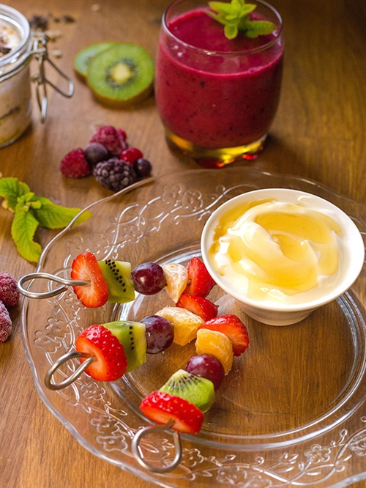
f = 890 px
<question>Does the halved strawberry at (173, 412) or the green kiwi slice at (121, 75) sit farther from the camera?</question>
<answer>The green kiwi slice is deeper.</answer>
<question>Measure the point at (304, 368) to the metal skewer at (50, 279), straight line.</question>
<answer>Around 5.9 in.</answer>
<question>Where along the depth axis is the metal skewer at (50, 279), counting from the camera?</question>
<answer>Looks like 19.7 in.</answer>
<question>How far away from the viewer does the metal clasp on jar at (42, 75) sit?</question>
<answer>About 25.1 in from the camera.</answer>
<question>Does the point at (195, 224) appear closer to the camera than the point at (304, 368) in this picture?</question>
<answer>No</answer>
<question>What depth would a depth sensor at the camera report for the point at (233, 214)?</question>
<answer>Estimated at 20.7 in.</answer>
